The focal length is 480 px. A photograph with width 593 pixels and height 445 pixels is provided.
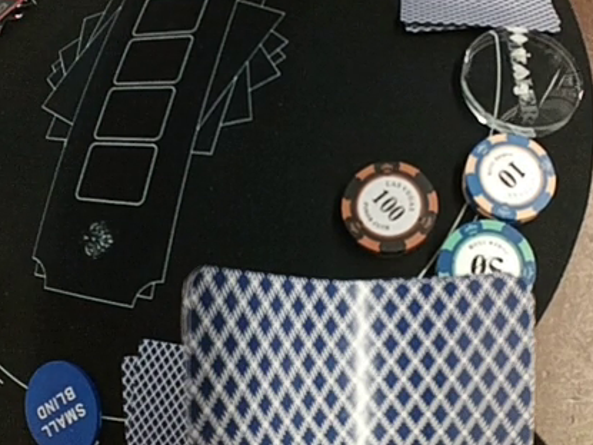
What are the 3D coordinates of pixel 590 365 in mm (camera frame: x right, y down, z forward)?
(119, 62, 167)

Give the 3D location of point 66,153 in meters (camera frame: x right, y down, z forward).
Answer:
(-0.134, -0.037, 0.255)

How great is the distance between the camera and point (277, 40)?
0.246 m

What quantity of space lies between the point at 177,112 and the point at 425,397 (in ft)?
0.700

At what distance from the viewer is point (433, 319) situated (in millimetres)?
68

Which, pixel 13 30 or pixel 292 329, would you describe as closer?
pixel 292 329

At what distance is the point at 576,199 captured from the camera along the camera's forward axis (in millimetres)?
186

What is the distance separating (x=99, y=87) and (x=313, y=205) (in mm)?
155

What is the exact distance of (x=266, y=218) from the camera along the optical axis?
0.708ft

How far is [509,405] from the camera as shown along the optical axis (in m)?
0.065

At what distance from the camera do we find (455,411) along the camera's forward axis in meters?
0.065

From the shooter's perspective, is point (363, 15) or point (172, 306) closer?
point (172, 306)

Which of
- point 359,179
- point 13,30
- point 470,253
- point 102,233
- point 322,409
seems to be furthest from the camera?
point 13,30

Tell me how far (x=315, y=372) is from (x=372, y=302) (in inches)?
0.52

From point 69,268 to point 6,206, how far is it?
0.069 metres

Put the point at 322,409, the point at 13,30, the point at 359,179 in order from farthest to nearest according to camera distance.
the point at 13,30 → the point at 359,179 → the point at 322,409

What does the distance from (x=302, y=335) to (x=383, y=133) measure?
163mm

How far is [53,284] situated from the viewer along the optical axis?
0.231 metres

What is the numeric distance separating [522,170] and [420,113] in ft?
0.182

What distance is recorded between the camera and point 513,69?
207 millimetres

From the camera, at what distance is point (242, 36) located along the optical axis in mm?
252

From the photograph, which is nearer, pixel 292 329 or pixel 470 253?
pixel 292 329

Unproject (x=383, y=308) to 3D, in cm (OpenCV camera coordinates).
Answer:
(1.3, 1.3, 6.9)
